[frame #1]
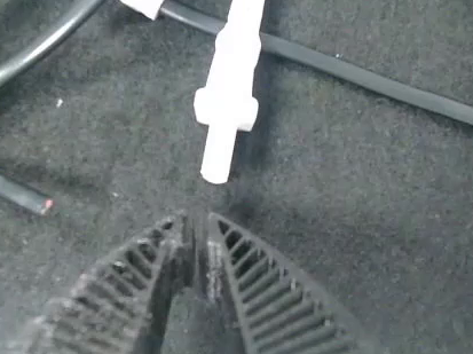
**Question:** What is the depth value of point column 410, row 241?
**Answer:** roughly 13.7 centimetres

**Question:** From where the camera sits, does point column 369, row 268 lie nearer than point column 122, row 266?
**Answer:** nope

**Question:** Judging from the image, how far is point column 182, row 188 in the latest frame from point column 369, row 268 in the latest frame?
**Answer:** roughly 5.2 centimetres

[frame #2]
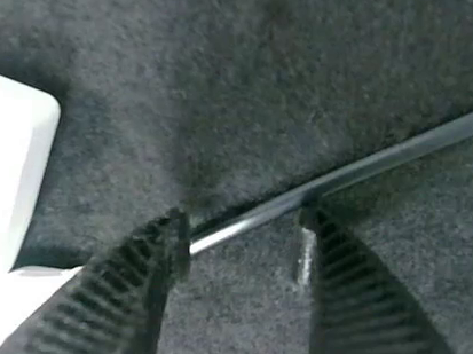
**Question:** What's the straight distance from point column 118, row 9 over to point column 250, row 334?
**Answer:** roughly 8.7 centimetres

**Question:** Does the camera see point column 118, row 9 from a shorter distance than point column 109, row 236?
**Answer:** yep

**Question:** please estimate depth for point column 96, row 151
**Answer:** roughly 12.1 centimetres

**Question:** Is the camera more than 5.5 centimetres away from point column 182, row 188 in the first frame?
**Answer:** yep

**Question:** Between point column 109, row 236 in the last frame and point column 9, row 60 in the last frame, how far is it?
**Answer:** roughly 4.8 centimetres

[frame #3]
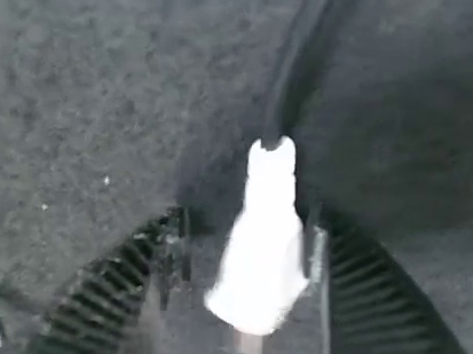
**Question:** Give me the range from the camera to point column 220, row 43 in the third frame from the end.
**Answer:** roughly 12.8 centimetres

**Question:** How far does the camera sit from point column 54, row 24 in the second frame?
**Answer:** roughly 10.9 centimetres

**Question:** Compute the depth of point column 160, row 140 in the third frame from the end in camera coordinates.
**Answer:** roughly 13.4 centimetres

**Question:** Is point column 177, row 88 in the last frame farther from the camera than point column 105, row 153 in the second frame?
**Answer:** nope

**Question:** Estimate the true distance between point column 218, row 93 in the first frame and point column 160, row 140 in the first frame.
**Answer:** roughly 2.2 centimetres

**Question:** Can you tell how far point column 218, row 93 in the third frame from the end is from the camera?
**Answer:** roughly 12.3 centimetres

